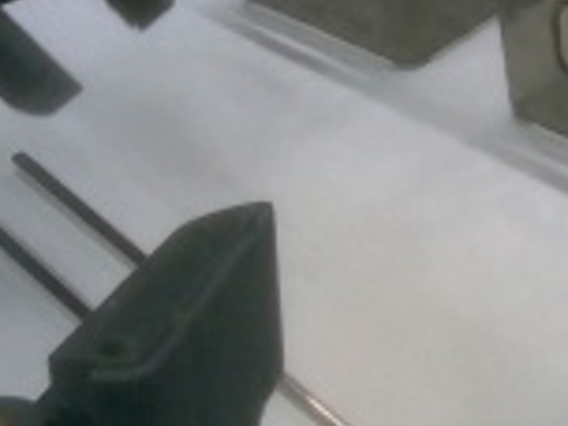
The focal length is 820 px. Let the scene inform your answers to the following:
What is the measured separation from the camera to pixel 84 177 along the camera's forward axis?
0.377 metres

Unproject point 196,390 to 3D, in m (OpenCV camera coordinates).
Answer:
(-0.007, 0.016, 0.079)

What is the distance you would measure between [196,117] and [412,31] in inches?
4.23

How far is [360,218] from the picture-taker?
0.303 meters

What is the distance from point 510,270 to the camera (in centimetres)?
26.0

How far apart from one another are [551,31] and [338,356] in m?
0.135

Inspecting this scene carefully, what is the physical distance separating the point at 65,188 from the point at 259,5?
16.3 cm

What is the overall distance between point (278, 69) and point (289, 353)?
0.608 ft

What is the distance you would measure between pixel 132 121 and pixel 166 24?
9.9 centimetres

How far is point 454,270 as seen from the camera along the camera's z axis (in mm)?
268

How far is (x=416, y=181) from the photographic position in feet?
1.017

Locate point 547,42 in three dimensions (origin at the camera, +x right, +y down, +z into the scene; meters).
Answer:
(0.094, -0.062, 0.280)

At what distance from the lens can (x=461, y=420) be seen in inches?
8.75

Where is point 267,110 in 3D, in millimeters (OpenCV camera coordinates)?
(-6, -47, 380)

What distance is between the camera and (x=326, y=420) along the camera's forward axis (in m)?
0.236

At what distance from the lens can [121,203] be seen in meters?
0.354

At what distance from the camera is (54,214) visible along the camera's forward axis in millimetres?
361

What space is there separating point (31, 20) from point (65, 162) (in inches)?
6.86
